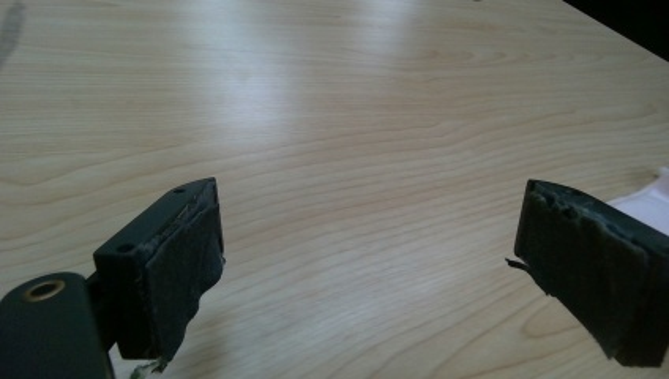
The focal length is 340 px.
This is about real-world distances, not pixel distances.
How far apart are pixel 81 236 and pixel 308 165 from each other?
0.314ft

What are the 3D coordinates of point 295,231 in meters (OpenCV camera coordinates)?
(-0.015, 0.018, 0.141)

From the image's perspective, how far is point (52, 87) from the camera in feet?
0.53

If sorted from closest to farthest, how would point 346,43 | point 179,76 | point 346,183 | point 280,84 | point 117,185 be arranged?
point 117,185
point 346,183
point 179,76
point 280,84
point 346,43

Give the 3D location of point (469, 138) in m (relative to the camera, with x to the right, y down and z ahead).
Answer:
(0.090, -0.033, 0.225)

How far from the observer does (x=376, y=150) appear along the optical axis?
19.1 centimetres

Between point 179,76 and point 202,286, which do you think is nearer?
point 202,286

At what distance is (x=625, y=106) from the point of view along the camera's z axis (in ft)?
1.10

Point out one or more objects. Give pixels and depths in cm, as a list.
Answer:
- sock (647, 202): 21.9 cm

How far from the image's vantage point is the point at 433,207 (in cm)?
17.2

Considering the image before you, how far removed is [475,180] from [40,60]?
23.9 centimetres

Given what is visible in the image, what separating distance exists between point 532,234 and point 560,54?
0.42 meters

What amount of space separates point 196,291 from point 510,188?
18.2cm

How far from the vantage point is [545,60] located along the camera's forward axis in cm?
37.2

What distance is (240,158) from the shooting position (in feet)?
0.53

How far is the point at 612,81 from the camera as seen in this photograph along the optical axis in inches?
14.98

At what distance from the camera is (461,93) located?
0.27 m

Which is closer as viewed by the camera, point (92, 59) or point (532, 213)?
point (532, 213)
